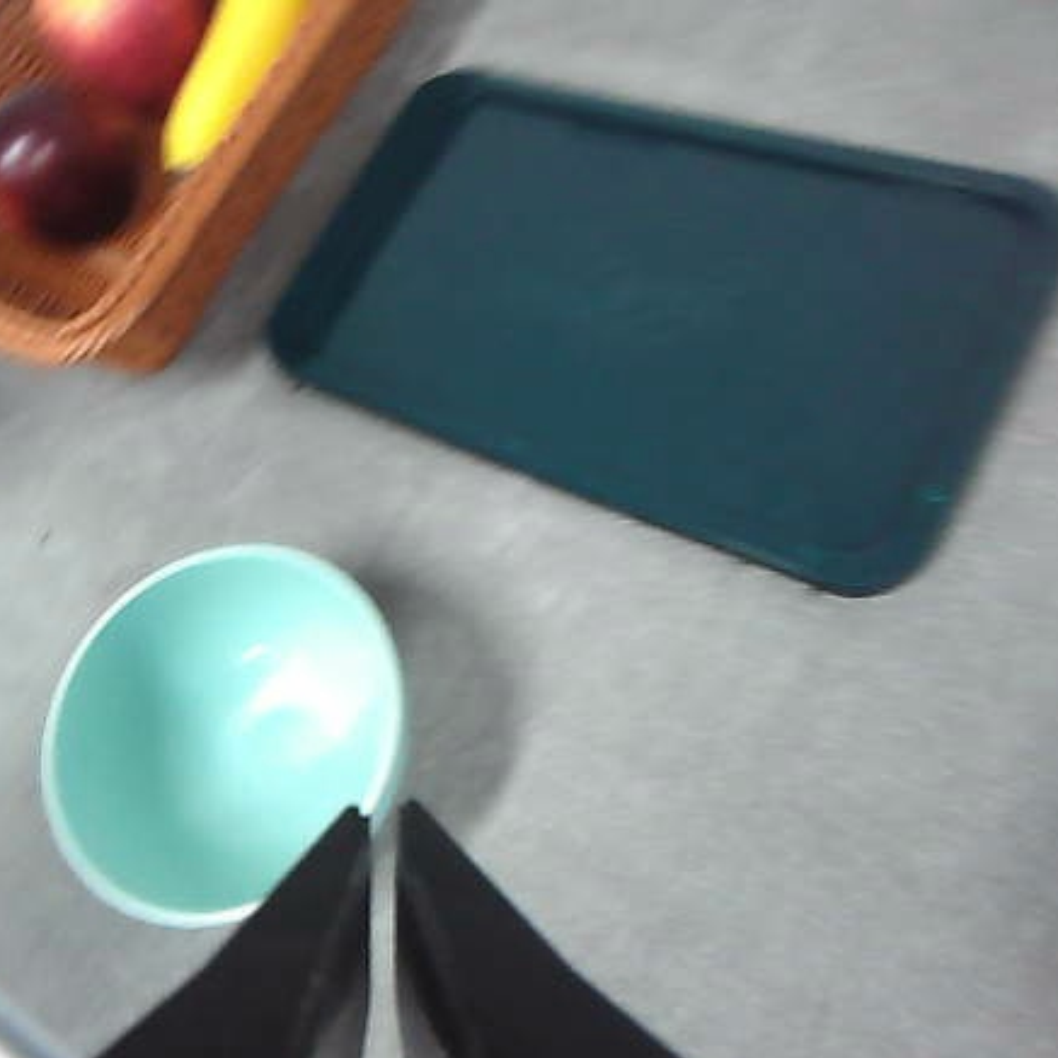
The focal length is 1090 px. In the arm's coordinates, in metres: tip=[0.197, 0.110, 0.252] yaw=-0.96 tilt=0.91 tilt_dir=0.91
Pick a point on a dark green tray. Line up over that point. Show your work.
Dark green tray: pixel (683, 313)
Going straight down, the gripper lands at: (657, 1035)
Gap right in the picture ≈ 0.039 m
Gap up in the picture ≈ 0.241 m
Picture right, in the arm's axes = (cos(yaw), sin(yaw)) = (cos(-0.96), sin(-0.96)) = (0.574, -0.819)
Picture up, in the arm's axes = (-sin(yaw), cos(yaw)) = (0.819, 0.574)
Move = gap right * picture right + gap up * picture up = 0.039 * (0.574, -0.819) + 0.241 * (0.819, 0.574) = (0.220, 0.106) m
New position = tip + move = (0.197, 0.110) + (0.220, 0.106) = (0.417, 0.216) m
Distance to move = sqrt(0.220^2 + 0.106^2) = 0.244 m
Already lined up (within 0.02 m)? 0.244 >= 0.02, so no
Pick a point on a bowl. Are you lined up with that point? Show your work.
Bowl: pixel (228, 729)
Going straight down, the gripper lands at: (657, 1035)
Gap right in the picture ≈ -0.137 m
Gap up in the picture ≈ 0.104 m
Picture right, in the arm's axes = (cos(yaw), sin(yaw)) = (cos(-0.96), sin(-0.96)) = (0.574, -0.819)
Picture up, in the arm's axes = (-sin(yaw), cos(yaw)) = (0.819, 0.574)
Move = gap right * picture right + gap up * picture up = -0.137 * (0.574, -0.819) + 0.104 * (0.819, 0.574) = (0.007, 0.172) m
New position = tip + move = (0.197, 0.110) + (0.007, 0.172) = (0.204, 0.282) m
Distance to move = sqrt(0.007^2 + 0.172^2) = 0.172 m
Lined up (within 0.02 m)? 0.172 >= 0.02, so no
